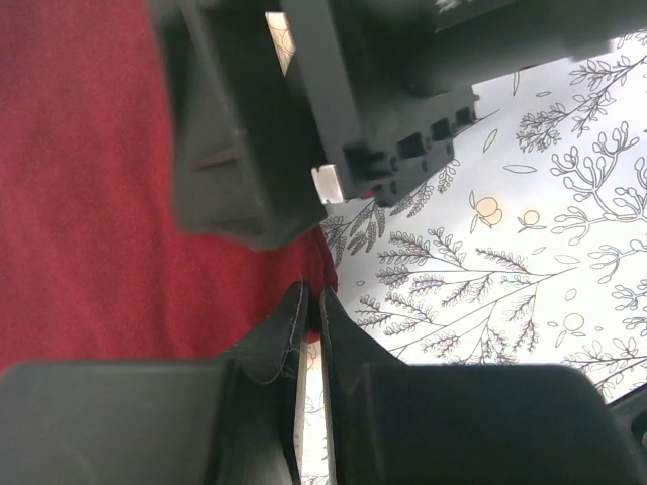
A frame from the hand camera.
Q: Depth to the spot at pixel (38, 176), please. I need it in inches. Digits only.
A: 7.0
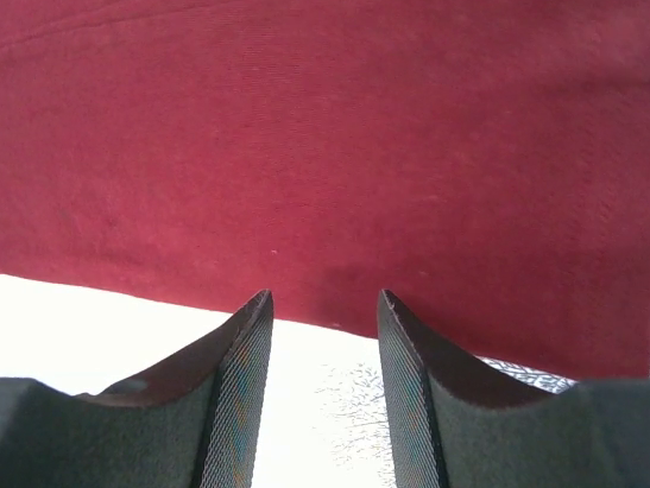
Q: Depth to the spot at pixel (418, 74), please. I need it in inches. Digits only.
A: 5.6
